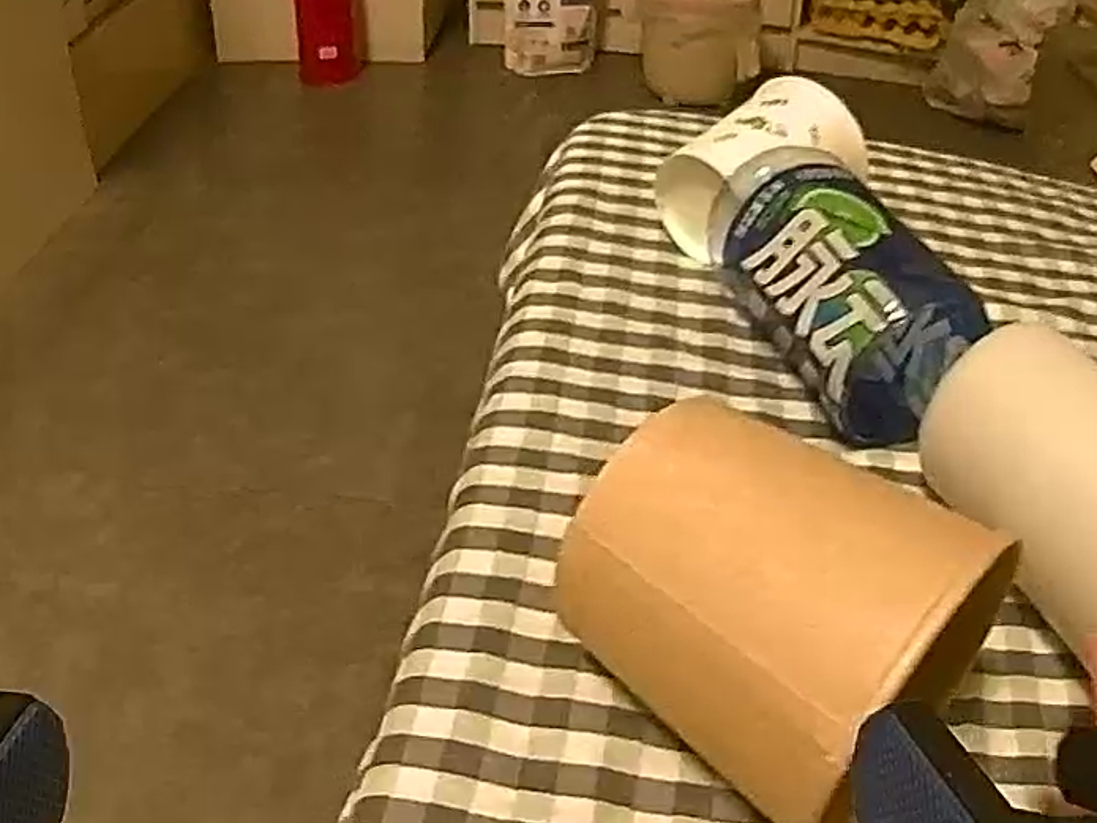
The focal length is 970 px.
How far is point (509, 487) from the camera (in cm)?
30.8
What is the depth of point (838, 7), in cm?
183.4
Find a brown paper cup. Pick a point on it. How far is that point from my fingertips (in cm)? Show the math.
Where the fingertips would meet: pixel (455, 683), depth ≈ 13.1 cm
Brown paper cup: pixel (760, 586), depth ≈ 18.9 cm
Ahead = object depth - fingertip depth = 18.9 - 13.1 = 5.8 cm
Right of the fingertips ≈ 6.2 cm
Down from the fingertips ≈ -0.3 cm
Distance = √(ahead² + right² + down²) = √(5.8² + 6.2² + (-0.3)²) = 8.5 cm
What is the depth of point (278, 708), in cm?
82.6
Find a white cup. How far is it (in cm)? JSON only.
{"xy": [794, 108], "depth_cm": 39.1}
